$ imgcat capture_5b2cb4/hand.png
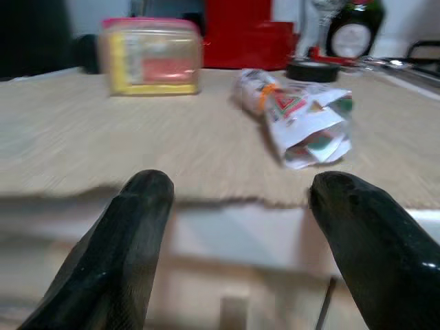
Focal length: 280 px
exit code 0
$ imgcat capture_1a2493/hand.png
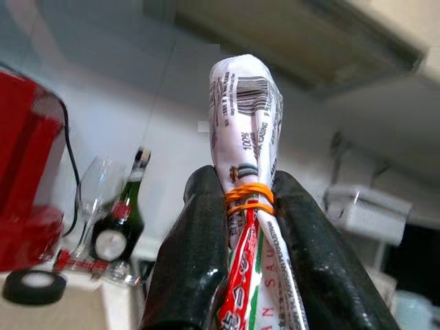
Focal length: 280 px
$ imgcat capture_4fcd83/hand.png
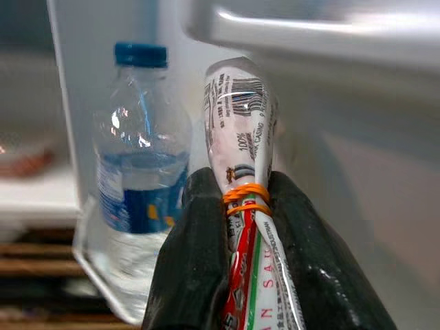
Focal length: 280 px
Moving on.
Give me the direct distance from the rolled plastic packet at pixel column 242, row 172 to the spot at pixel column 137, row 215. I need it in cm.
12.3 cm
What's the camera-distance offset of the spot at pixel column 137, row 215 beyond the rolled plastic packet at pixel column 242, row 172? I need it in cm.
10.3 cm
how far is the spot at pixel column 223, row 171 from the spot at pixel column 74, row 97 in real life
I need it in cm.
19.1 cm
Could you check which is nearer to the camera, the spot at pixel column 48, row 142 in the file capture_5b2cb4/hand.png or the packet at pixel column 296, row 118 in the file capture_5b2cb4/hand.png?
The packet at pixel column 296, row 118 in the file capture_5b2cb4/hand.png
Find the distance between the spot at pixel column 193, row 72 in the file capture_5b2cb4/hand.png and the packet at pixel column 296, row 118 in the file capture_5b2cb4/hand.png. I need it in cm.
14.3 cm
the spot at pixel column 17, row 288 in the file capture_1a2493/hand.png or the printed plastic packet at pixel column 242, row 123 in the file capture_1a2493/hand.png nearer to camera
The printed plastic packet at pixel column 242, row 123 in the file capture_1a2493/hand.png
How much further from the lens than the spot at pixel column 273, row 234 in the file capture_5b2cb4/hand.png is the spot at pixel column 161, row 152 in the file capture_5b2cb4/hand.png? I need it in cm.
3.5 cm
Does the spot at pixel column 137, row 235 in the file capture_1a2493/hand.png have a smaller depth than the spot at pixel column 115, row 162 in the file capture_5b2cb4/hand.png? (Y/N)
N
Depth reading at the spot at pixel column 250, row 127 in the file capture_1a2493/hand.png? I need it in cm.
8.8 cm
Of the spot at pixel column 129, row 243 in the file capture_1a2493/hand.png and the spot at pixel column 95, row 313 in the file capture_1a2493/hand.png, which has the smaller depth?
The spot at pixel column 95, row 313 in the file capture_1a2493/hand.png
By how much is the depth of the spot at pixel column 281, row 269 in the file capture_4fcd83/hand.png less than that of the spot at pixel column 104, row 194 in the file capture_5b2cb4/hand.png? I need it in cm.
5.2 cm
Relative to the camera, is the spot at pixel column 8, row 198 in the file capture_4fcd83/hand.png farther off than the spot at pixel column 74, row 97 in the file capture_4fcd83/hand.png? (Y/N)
Y
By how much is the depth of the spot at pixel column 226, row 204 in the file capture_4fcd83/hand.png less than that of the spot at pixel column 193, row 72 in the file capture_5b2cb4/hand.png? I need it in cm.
17.7 cm
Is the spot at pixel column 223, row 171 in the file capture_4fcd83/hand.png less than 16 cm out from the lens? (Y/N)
Y
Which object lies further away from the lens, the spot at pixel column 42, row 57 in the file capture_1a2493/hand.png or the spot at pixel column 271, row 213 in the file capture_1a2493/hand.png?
The spot at pixel column 42, row 57 in the file capture_1a2493/hand.png
